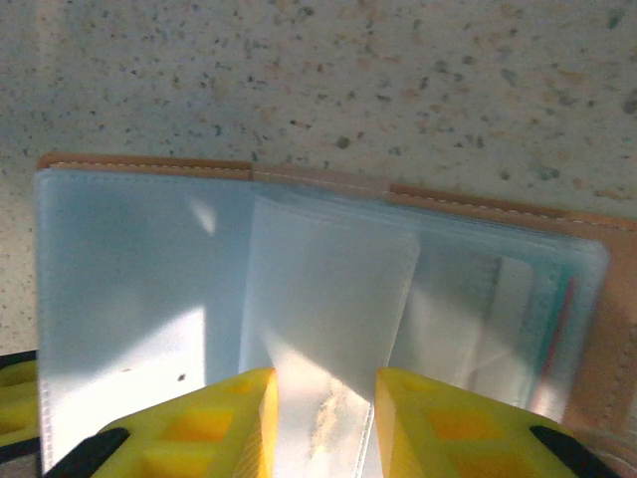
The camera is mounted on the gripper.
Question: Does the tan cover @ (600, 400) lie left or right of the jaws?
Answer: Right

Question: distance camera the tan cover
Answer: Around 3.2 inches

